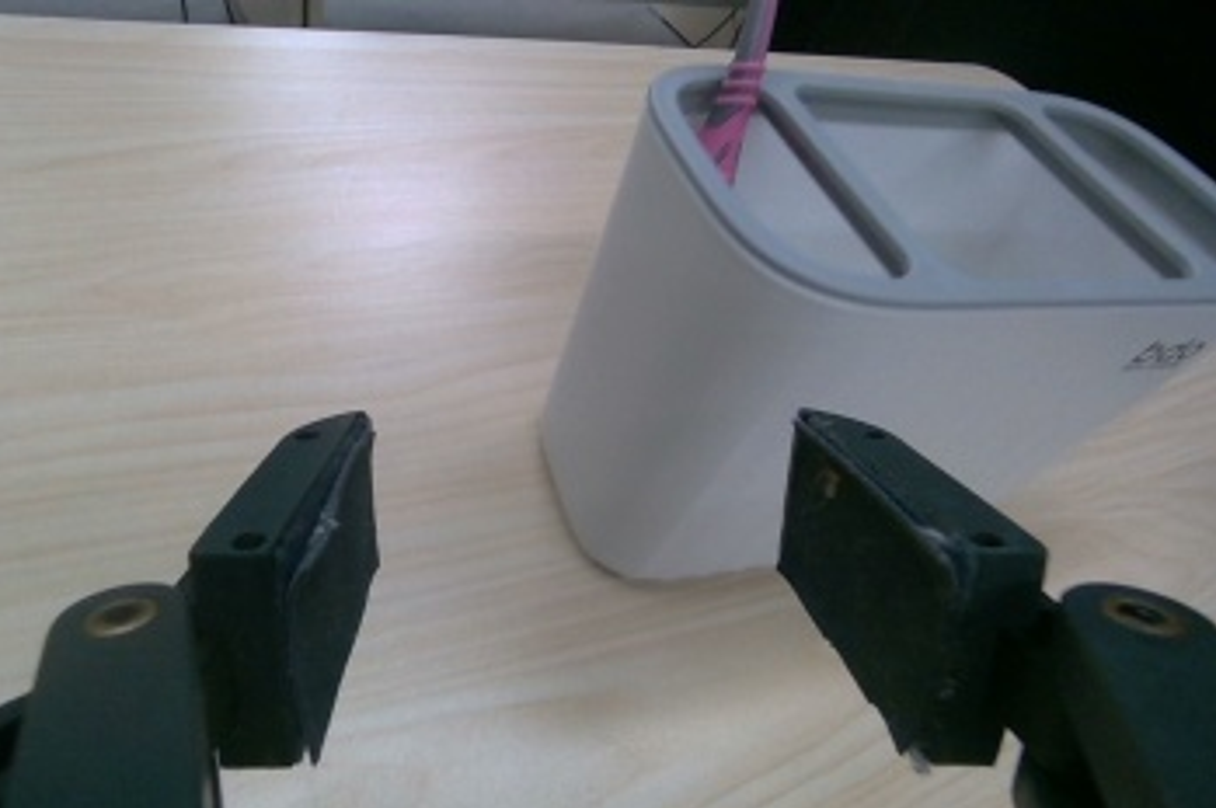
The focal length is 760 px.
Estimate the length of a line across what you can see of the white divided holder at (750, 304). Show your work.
Physical span ≈ 13.9 cm
Opposite edges: (579, 315), (1191, 358)
Span in the image = √((1191 − 579)² + (358 − 315)²) = 614 px
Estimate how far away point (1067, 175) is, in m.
0.185
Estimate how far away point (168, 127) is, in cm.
29.6
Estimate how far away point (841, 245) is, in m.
0.155
